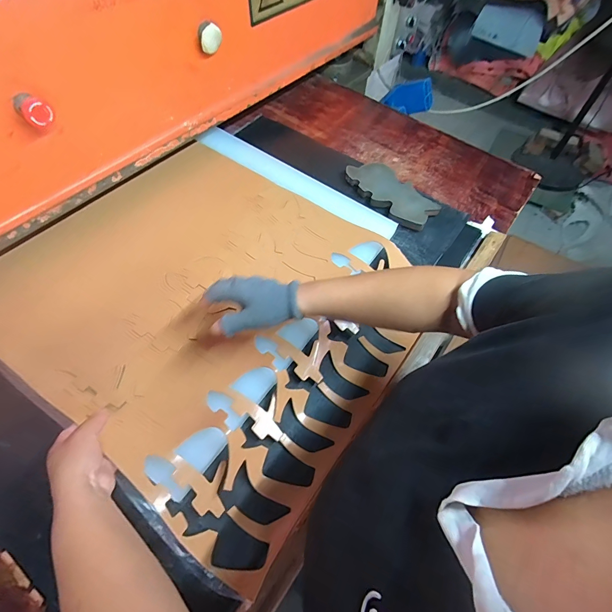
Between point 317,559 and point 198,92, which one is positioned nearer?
point 317,559

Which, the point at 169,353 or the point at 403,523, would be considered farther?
the point at 169,353

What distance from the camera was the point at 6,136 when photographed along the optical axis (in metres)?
0.48

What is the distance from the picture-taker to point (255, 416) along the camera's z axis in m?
0.48

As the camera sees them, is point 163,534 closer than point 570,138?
Yes

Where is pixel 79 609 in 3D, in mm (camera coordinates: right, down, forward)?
(-171, 229, 261)

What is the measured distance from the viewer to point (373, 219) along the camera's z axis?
2.312 ft

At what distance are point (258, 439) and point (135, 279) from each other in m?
0.34

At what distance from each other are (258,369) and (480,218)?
1.964 feet

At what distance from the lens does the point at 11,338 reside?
0.52m

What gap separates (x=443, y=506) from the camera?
0.686 ft

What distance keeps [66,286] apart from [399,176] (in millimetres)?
719

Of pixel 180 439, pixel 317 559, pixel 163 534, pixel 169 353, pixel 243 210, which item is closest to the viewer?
pixel 317 559

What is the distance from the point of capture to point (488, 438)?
0.22 metres

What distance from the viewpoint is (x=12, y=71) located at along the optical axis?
458 millimetres

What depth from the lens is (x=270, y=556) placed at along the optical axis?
1.360ft

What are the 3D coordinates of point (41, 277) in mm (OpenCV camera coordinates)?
(-472, -51, 618)

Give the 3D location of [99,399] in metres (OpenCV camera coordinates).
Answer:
(-0.277, 0.126, 0.465)

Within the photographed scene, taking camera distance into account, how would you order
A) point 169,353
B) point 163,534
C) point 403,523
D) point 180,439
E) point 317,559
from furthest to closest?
point 169,353 > point 180,439 > point 163,534 > point 317,559 > point 403,523

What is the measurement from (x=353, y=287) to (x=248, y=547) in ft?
1.12

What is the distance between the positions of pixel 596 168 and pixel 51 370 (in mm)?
2743

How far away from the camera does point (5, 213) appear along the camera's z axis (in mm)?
527

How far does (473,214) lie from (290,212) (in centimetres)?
40.9
